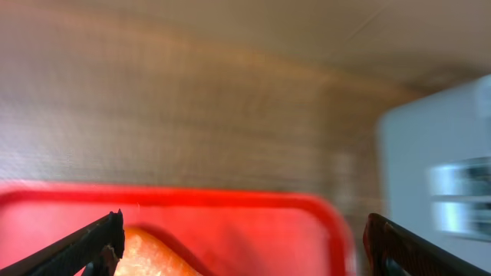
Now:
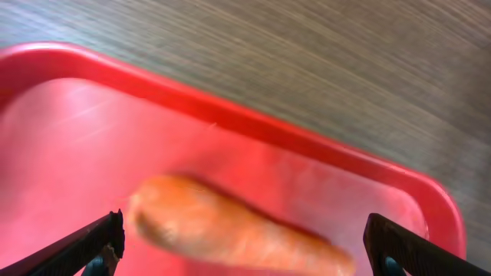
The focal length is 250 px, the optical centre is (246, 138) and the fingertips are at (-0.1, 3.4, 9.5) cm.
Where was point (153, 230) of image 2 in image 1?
out of view
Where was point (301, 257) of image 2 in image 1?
out of view
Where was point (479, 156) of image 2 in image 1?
[347, 163]
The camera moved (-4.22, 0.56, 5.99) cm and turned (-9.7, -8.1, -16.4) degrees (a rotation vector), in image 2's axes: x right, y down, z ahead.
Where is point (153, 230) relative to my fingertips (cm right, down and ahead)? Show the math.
In image 1: out of view, so can't triangulate
Depth by eye ≈ 12.4 cm
Right of the camera = (x - centre x) · depth / focal length = (153 - 246) · 12.4 / 250 = -4.6 cm
Down from the camera = (y - centre y) · depth / focal length = (230 - 138) · 12.4 / 250 = 4.6 cm
From the fingertips = (right, down, depth) - fingertips = (-4.6, 4.6, 12.4) - (-0.1, 3.4, 9.5) = (-4.5, 1.2, 2.9) cm
Between the fingers? no
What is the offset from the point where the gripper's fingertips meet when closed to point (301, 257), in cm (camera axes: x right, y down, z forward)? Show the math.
In image 1: out of view, so can't triangulate
Depth by eye ≈ 13.9 cm
Right of the camera = (x - centre x) · depth / focal length = (301 - 246) · 13.9 / 250 = 3.1 cm
Down from the camera = (y - centre y) · depth / focal length = (257 - 138) · 13.9 / 250 = 6.6 cm
From the fingertips = (right, down, depth) - fingertips = (3.1, 6.6, 13.9) - (-0.1, 3.4, 9.5) = (3.2, 3.2, 4.4) cm
Between the fingers? no
